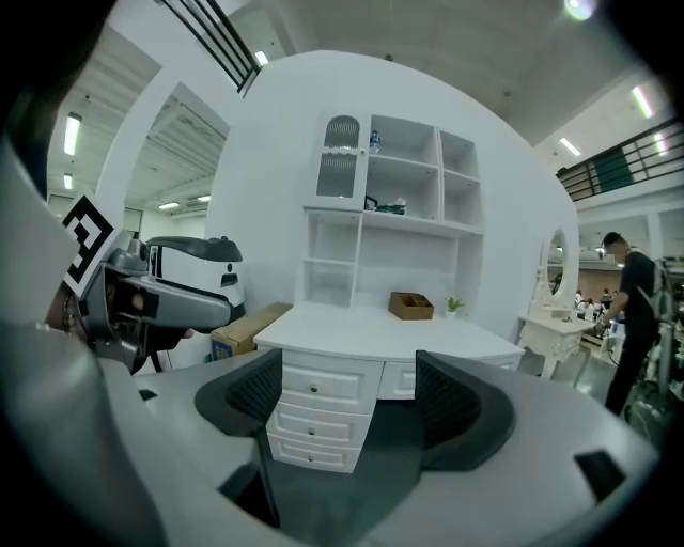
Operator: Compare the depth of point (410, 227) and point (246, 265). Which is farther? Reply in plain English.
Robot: I'd go with point (246, 265).
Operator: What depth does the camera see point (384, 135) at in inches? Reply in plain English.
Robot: The camera is 33.0 inches from point (384, 135).
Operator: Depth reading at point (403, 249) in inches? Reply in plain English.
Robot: About 39.8 inches.
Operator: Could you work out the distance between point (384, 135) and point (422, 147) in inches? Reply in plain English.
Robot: ~11.0 inches
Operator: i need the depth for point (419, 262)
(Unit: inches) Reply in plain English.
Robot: Its depth is about 39.7 inches.
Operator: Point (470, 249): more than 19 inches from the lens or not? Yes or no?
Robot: yes
